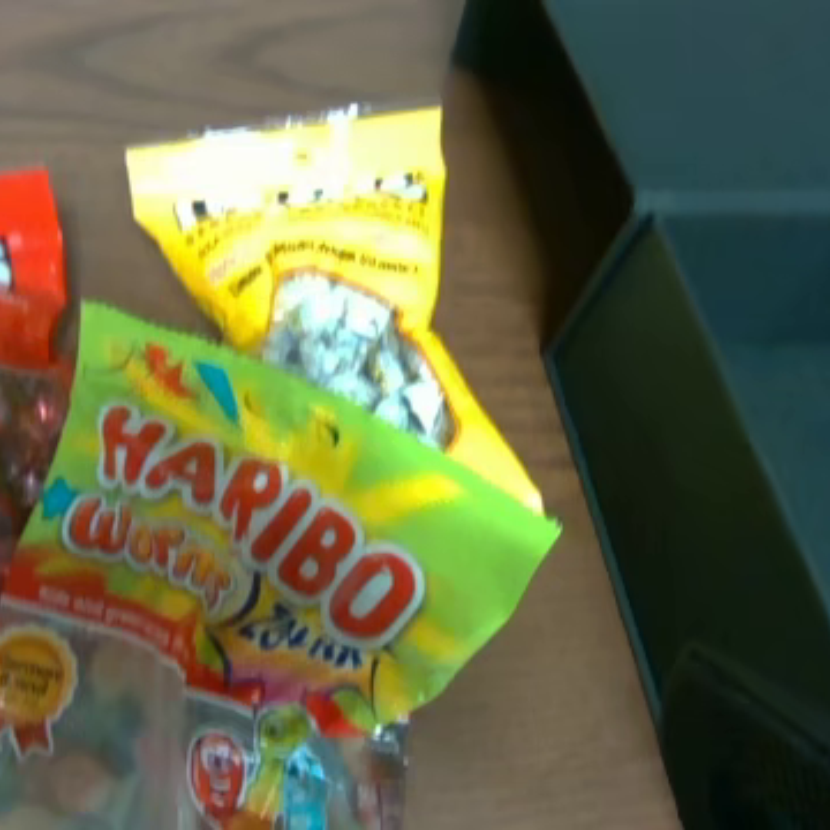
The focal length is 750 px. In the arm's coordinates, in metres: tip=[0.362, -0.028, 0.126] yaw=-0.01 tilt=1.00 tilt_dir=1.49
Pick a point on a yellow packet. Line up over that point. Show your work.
Yellow packet: at (289, 210)
Going straight down, the gripper lands at: (258, 768)
Gap right in the picture ≈ 0.001 m
Gap up in the picture ≈ 0.171 m
Picture right, in the arm's axes = (cos(yaw), sin(yaw)) = (cos(-0.01), sin(-0.01)) = (1.000, -0.010)
Picture up, in the arm's axes = (-sin(yaw), cos(yaw)) = (0.010, 1.000)
Move = gap right × picture right + gap up × picture up = 0.001 × (1.000, -0.010) + 0.171 × (0.010, 1.000) = (0.003, 0.171) m
Target = tip + move = (0.362, -0.028) + (0.003, 0.171) = (0.365, 0.143) m
Length of the move = √(0.003² + 0.171²) = 0.171 m
Lined up already (within 0.02 m)? 0.171 ≥ 0.02, so no
